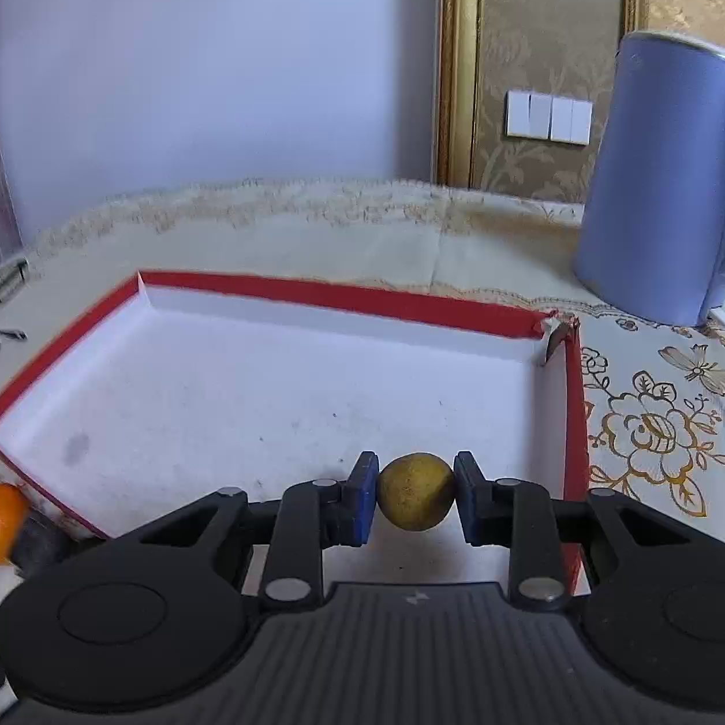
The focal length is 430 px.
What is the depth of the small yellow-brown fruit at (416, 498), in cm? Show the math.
True size ≈ 2.4 cm
Opposite edges: (416, 452), (416, 531)
Apparent size = 531 − 452 = 79 px
Distance from the camera = focal length × true size / apparent size = 430 × 2.4 / 79 = 13.1 cm
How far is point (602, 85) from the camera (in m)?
0.663
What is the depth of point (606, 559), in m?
0.066
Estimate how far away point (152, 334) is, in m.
0.279
